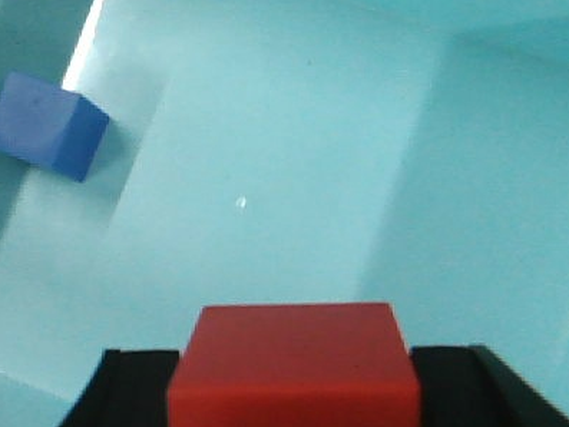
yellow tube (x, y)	Not in this picture
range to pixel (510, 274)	316 millimetres
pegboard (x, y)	No pegboard in this image
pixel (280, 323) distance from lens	115 millimetres
